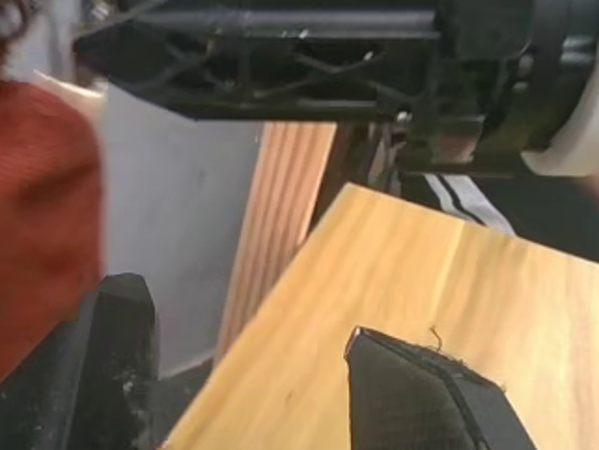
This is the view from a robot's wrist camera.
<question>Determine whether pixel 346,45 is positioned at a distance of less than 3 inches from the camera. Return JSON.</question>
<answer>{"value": false}</answer>
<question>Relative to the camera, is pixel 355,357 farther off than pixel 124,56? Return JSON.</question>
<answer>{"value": false}</answer>
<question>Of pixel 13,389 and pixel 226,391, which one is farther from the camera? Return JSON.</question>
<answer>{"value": "pixel 226,391"}</answer>
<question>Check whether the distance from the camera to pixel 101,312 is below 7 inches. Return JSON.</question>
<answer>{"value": true}</answer>
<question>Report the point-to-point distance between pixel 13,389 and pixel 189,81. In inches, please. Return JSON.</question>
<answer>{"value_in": 3.3}</answer>
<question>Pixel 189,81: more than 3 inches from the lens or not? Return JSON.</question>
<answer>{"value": true}</answer>
